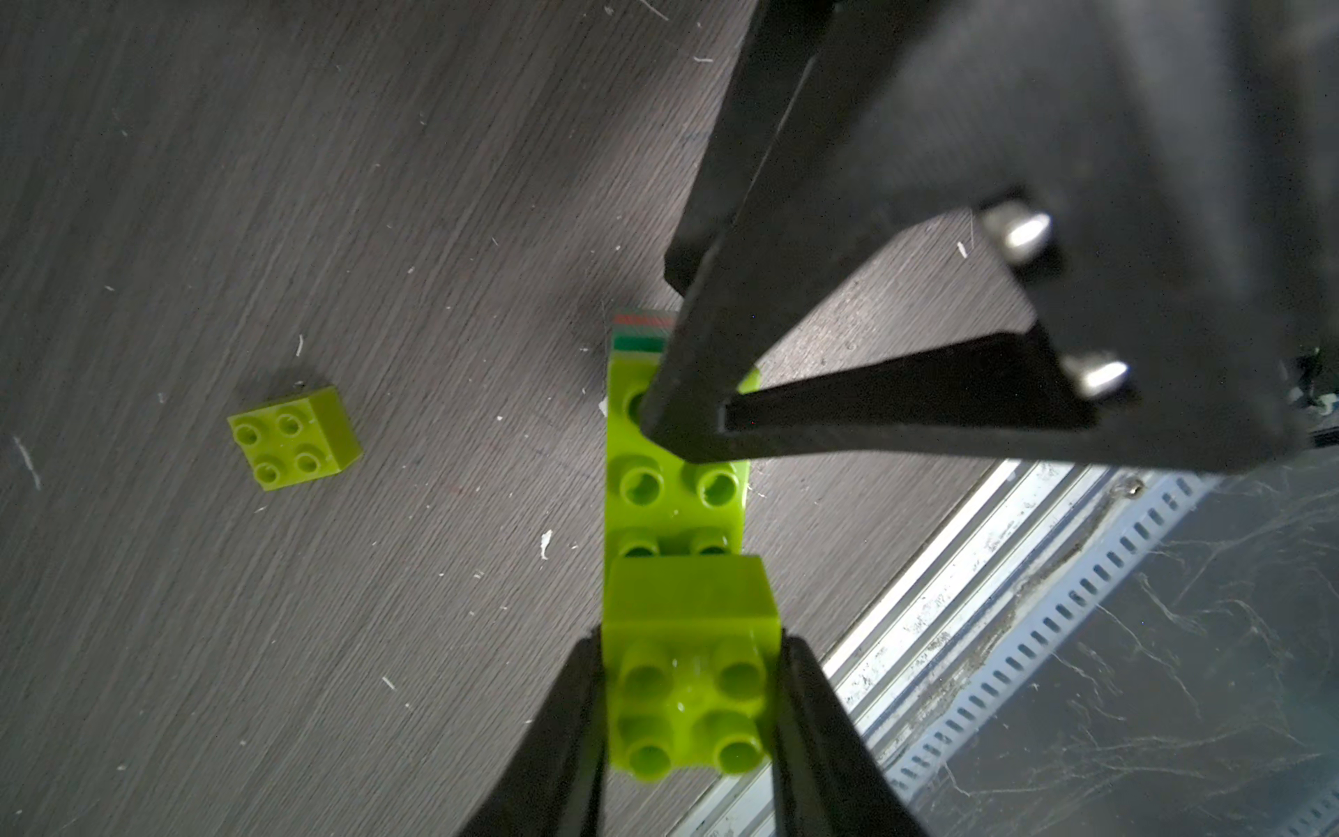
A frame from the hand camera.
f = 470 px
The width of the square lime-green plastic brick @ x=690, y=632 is 1 inch.
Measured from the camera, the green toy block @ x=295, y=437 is 7 inches away.
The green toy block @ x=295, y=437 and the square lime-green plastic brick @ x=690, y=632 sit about 8 inches from each other.
